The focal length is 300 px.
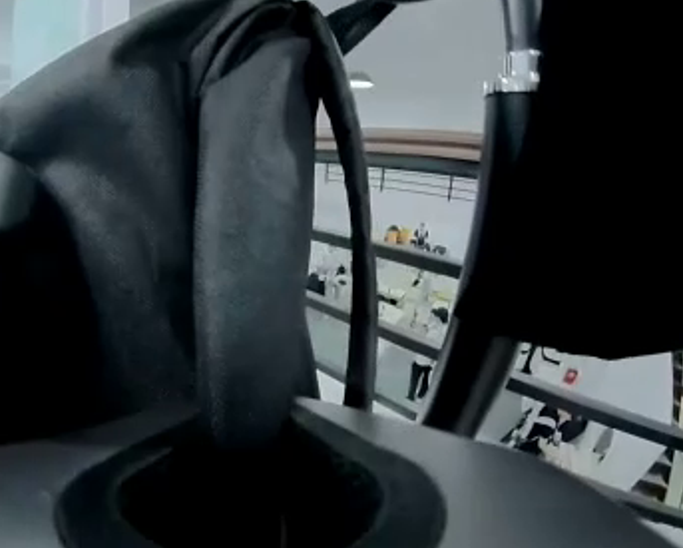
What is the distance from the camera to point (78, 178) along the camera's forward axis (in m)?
0.082

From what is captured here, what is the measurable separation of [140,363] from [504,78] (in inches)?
8.33

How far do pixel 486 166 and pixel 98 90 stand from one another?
181 mm

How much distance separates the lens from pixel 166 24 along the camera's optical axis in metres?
0.080

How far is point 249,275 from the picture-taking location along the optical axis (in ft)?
0.295

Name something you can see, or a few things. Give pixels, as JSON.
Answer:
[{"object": "rack pole", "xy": [516, 44]}]

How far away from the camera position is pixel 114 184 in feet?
0.284

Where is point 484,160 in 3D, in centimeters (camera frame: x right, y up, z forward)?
(7.6, 5.6, 15.0)

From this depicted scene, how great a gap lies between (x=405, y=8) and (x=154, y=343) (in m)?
4.494

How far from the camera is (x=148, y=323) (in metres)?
0.095

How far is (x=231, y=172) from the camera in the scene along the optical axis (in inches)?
3.40

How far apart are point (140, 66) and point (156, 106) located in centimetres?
2.0

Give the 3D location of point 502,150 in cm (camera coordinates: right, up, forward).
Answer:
(8.1, 5.7, 13.9)

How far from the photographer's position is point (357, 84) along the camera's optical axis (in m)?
4.550

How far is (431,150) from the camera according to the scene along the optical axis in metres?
0.498

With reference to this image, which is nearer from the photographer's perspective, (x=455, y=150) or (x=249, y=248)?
(x=249, y=248)
